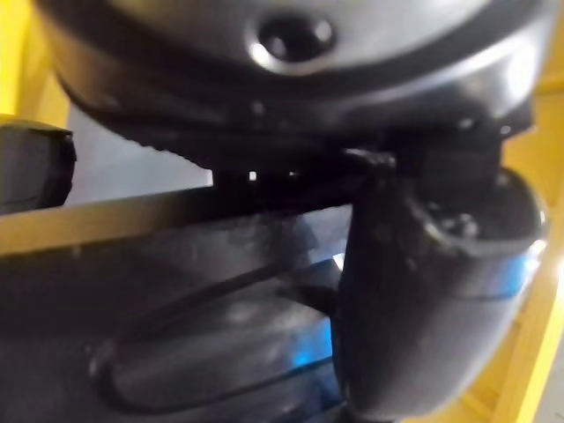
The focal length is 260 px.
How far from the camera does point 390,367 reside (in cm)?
6.0

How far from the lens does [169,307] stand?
2.82 inches

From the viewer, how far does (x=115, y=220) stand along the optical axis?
0.066 metres

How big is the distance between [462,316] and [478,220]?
18mm

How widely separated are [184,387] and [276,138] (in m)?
0.079

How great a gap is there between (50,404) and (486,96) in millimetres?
120

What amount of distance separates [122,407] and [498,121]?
115 mm

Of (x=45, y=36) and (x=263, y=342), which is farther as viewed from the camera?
(x=263, y=342)

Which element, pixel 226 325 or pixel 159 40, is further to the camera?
pixel 226 325

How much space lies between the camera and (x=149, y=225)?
0.217 ft

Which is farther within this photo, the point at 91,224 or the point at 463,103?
the point at 91,224

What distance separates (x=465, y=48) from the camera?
3.9 centimetres

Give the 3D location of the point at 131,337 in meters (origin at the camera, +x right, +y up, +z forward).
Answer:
(-0.043, -0.029, 0.071)

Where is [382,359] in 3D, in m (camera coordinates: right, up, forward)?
(0.020, -0.030, 0.061)

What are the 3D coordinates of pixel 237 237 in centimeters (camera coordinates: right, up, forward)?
(-1.5, -0.3, 7.1)

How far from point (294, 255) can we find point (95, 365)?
0.198ft

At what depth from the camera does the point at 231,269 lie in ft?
0.242

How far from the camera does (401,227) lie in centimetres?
4.9

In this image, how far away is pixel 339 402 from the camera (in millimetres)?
102

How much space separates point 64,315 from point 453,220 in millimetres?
87

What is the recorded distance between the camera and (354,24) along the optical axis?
0.040m
